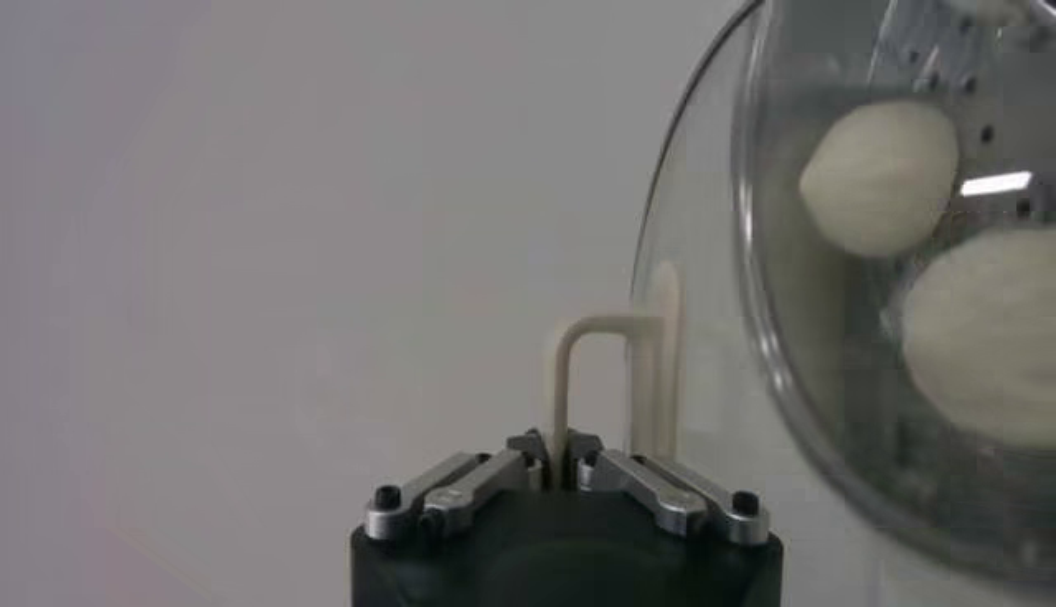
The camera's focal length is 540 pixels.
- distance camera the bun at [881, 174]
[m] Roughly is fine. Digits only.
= 0.25
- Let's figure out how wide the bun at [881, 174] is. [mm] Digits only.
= 61
